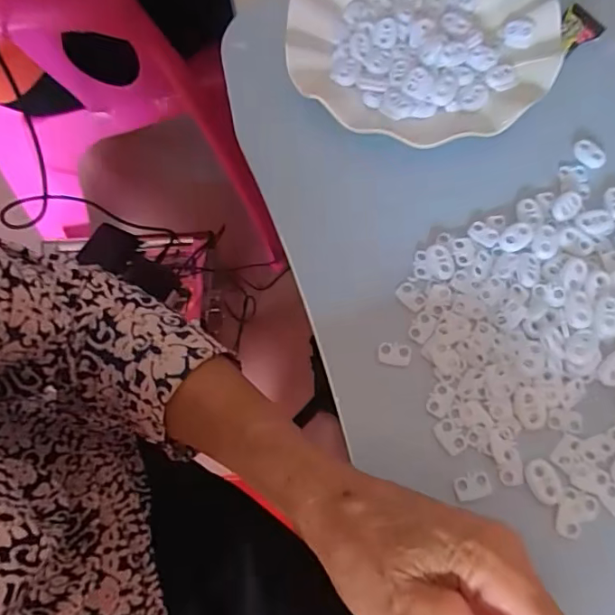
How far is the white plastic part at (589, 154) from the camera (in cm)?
34.3
